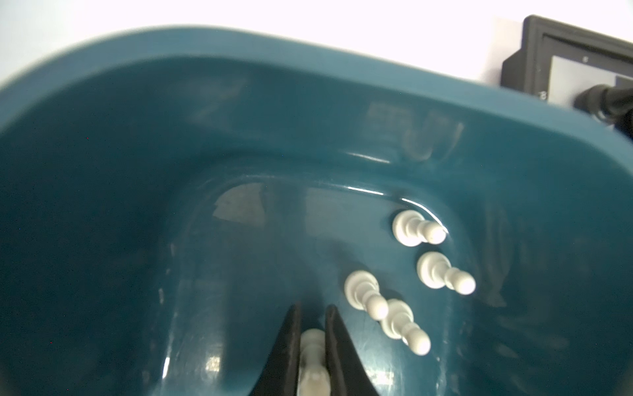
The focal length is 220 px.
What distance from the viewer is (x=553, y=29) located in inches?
4.06

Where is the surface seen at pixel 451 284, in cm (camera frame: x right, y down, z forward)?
(5.8, 3.6, 9.3)

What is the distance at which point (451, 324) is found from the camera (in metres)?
0.108

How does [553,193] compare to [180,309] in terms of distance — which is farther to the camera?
[180,309]

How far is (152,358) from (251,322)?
40 mm

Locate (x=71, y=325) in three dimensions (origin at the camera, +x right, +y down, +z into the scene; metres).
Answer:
(-0.067, 0.034, 0.061)

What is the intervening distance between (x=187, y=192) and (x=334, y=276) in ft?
0.238

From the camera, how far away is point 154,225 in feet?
0.282

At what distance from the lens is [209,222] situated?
9.7cm

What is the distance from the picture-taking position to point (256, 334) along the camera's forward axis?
0.098m

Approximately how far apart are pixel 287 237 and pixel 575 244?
9.8 cm

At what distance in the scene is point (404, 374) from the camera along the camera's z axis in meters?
0.105

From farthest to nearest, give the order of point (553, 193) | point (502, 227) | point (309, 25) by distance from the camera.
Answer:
point (309, 25) > point (502, 227) > point (553, 193)

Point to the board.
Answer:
(581, 71)

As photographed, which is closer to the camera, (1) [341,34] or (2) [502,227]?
(2) [502,227]

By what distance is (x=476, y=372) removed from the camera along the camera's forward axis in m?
0.099

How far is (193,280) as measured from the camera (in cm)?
9.5

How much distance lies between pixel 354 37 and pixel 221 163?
0.294 ft

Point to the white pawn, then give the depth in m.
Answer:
[313,357], 0.083 m
